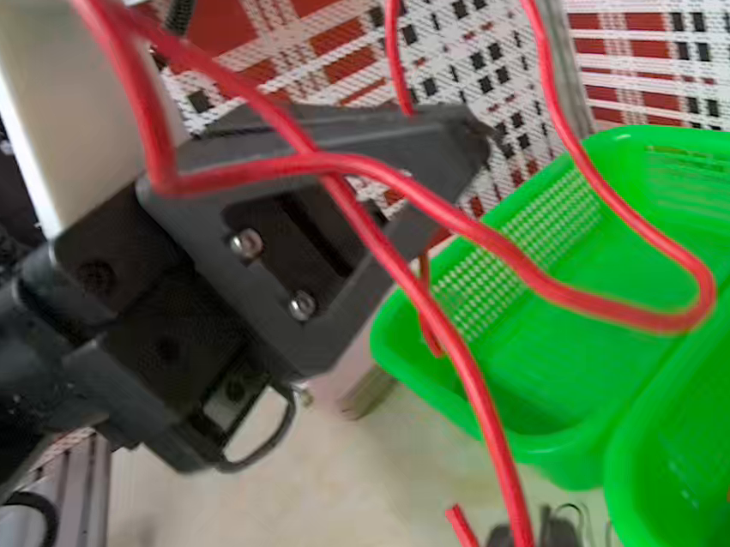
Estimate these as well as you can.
the spot at pixel <306, 343> range from camera (millimeters):
171
foreground pick, the spot at pixel <332, 327> vs the spot at pixel <440, 1>:
spot at pixel <332, 327>
distance camera to the spot at pixel <118, 243> (millimeters):
158
the spot at pixel <133, 273> z-depth (millimeters):
159
less depth (the spot at pixel <672, 404> vs the spot at pixel <413, 497>):
spot at pixel <672, 404>
3D dist the spot at pixel <440, 1> to the spot at pixel <413, 497> (millimeters):
574
3D dist the spot at pixel <332, 327> to the spot at pixel <306, 343> (millimeters):
9
